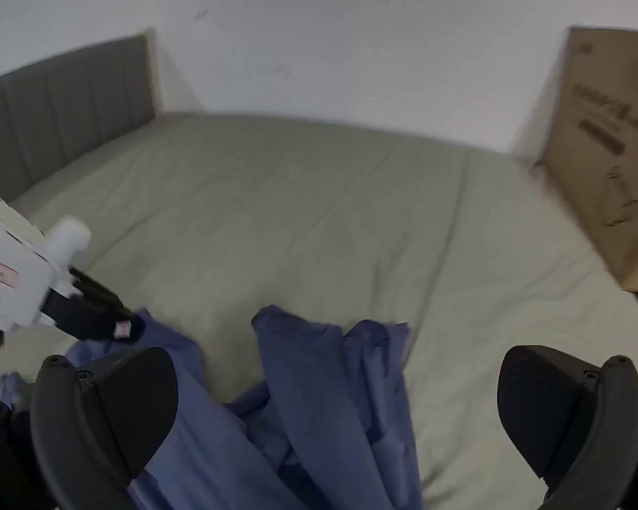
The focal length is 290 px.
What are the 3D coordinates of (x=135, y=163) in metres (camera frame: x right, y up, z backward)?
(-0.485, 0.222, -0.649)

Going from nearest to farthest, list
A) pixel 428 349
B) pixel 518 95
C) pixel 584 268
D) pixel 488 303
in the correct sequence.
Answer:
pixel 428 349, pixel 488 303, pixel 584 268, pixel 518 95

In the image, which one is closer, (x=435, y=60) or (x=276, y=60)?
(x=435, y=60)

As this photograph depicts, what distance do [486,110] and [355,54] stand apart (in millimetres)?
450

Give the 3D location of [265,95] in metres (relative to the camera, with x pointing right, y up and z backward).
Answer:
(-0.194, 0.553, -0.918)

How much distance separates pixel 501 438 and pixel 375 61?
93.7 centimetres

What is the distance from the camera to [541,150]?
0.753 metres

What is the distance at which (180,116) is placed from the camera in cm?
95.9

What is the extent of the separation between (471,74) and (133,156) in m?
1.016

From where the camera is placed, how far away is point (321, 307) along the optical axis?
1.168 ft

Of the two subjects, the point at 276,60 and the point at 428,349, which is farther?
the point at 276,60

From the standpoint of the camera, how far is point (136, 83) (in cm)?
85.6

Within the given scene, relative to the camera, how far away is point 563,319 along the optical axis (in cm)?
32.6

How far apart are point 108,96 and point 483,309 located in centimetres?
121.2

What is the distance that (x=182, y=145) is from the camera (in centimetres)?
73.3

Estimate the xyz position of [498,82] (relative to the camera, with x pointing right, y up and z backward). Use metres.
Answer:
(0.547, 0.506, -0.670)

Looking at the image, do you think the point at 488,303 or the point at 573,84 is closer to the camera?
the point at 488,303

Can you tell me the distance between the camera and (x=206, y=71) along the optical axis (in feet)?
2.976

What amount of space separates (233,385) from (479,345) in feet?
0.914

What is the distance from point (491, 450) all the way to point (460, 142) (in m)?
0.883

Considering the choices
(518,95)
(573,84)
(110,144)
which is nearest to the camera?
(573,84)

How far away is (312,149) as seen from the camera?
0.710m

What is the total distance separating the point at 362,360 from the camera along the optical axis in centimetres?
27.9
